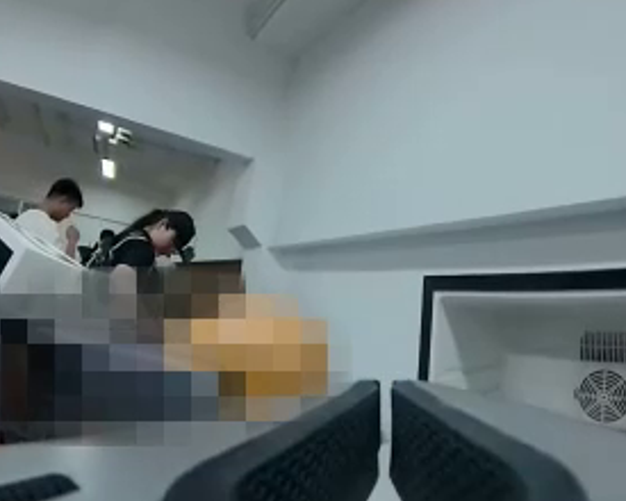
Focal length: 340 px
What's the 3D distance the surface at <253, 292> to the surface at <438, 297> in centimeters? About 209 centimeters.
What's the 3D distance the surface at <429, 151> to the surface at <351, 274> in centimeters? About 71 centimeters.
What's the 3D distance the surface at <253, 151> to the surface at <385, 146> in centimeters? About 123 centimeters.
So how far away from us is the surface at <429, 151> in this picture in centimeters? About 126 centimeters.
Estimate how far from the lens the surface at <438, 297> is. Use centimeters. About 44 centimeters.
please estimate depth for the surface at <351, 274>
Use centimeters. About 167 centimeters.
